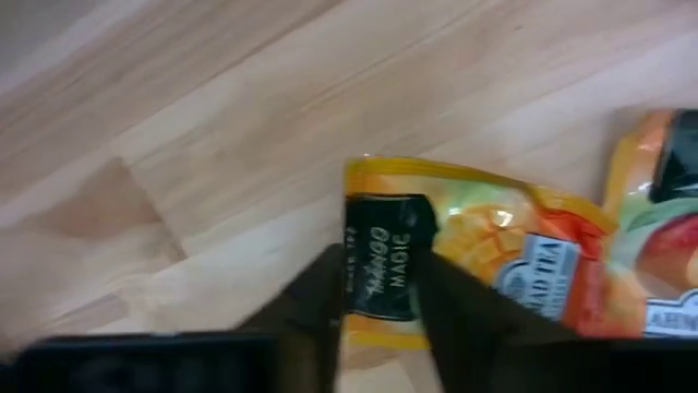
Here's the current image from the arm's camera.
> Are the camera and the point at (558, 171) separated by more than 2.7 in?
Yes
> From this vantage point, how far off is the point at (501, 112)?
3.3 in
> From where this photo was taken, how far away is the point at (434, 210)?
3.5 in
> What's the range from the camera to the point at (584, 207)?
3.5 in
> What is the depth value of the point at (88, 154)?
4.0 in
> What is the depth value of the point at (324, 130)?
3.6 in
